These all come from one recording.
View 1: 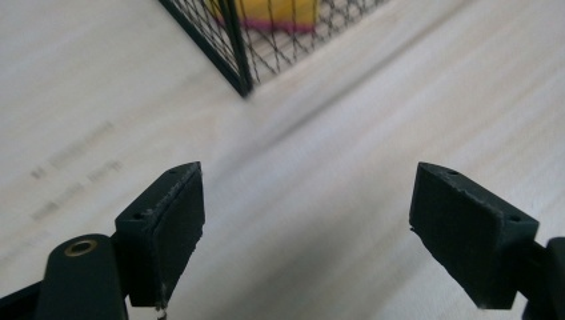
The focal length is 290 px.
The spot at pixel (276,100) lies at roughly 7 inches from the camera.
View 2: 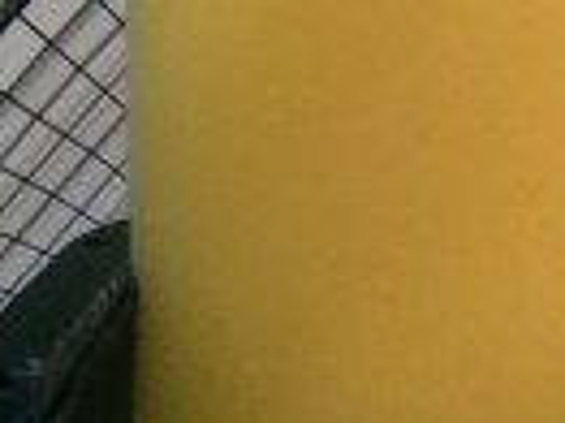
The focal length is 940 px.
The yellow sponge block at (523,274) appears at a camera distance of 3 inches.
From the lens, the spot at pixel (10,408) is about 3 inches away.
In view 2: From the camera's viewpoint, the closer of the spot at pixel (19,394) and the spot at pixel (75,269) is the spot at pixel (19,394).
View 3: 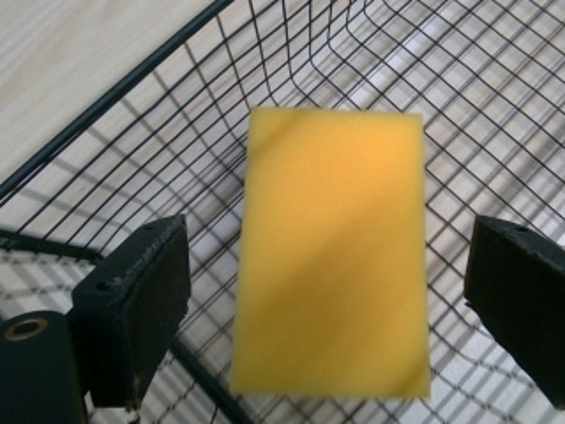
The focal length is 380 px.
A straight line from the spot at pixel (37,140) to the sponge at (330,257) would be 6 inches long.
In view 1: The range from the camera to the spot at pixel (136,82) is 7 inches.
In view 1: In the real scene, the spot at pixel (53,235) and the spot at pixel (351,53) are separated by 8 inches, point to point.
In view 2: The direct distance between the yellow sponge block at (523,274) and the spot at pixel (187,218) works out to 1 inch.
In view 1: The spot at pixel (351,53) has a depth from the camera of 7 inches.
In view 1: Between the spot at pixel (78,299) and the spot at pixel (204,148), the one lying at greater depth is the spot at pixel (204,148).
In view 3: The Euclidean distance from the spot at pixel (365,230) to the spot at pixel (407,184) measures 1 inch.
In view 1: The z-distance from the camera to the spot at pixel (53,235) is 6 inches.
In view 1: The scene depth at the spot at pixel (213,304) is 5 inches.
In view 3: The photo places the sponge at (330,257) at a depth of 5 inches.
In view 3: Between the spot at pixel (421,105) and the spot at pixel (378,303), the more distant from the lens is the spot at pixel (421,105).
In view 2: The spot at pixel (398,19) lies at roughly 3 inches from the camera.
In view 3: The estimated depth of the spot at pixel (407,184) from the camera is 6 inches.
